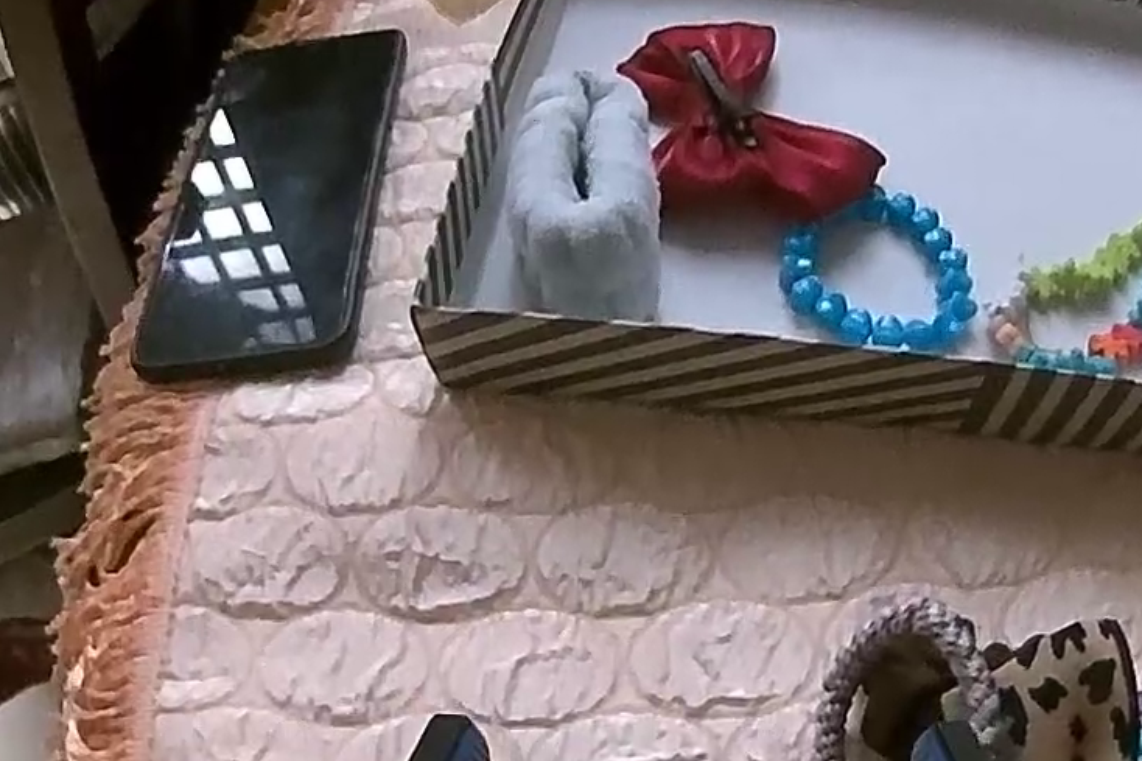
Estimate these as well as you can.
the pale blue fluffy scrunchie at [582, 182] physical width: 3.8 cm
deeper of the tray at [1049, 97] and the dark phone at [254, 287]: The tray
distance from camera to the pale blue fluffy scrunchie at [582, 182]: 24.0 cm
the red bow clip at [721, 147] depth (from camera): 28.1 cm
